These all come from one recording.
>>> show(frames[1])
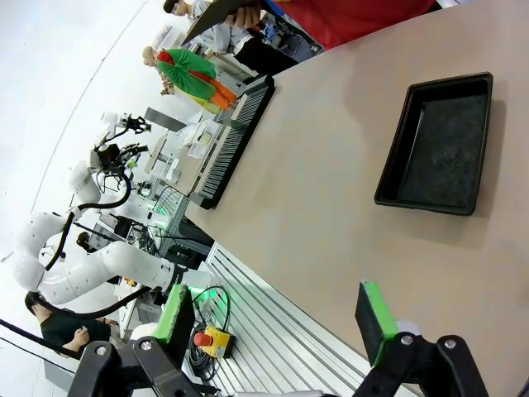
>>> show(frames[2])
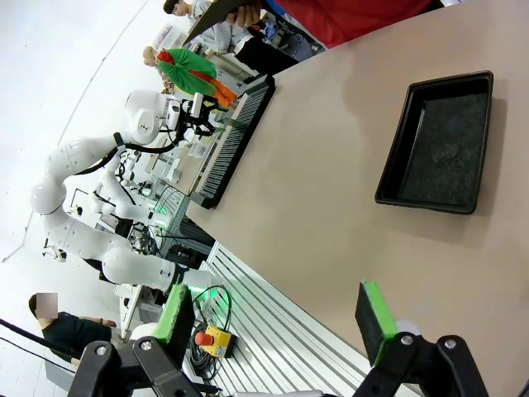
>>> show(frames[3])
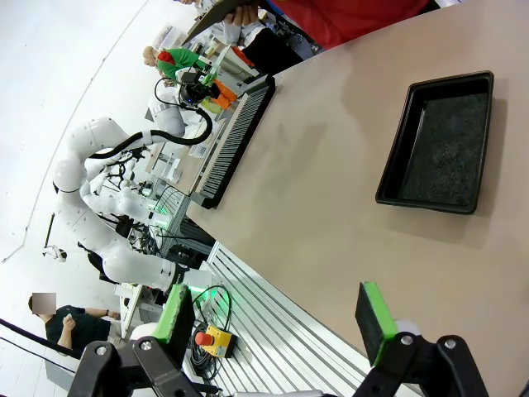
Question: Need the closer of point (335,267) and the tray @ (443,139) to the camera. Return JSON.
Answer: {"result": "tray @ (443,139)"}

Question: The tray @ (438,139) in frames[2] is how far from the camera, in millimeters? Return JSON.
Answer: {"result_mm": 328}

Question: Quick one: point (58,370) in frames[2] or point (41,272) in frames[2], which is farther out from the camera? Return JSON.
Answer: {"result": "point (41,272) in frames[2]"}

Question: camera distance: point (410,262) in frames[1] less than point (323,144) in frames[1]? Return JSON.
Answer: {"result": true}

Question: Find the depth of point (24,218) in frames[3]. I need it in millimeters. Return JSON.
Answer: {"result_mm": 4195}

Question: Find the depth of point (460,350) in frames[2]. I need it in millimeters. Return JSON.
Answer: {"result_mm": 77}

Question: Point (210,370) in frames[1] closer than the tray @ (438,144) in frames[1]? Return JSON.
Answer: {"result": false}

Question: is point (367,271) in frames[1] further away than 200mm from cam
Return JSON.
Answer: {"result": true}

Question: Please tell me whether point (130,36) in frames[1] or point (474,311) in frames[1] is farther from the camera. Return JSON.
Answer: {"result": "point (130,36) in frames[1]"}

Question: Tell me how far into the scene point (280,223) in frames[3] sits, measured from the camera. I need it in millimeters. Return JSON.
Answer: {"result_mm": 577}

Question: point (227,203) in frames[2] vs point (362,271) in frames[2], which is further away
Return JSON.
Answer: {"result": "point (227,203) in frames[2]"}

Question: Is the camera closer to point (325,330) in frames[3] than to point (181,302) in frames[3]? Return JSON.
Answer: {"result": false}

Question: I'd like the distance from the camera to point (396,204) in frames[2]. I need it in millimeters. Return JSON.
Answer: {"result_mm": 327}

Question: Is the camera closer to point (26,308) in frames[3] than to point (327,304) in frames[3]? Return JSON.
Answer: {"result": false}

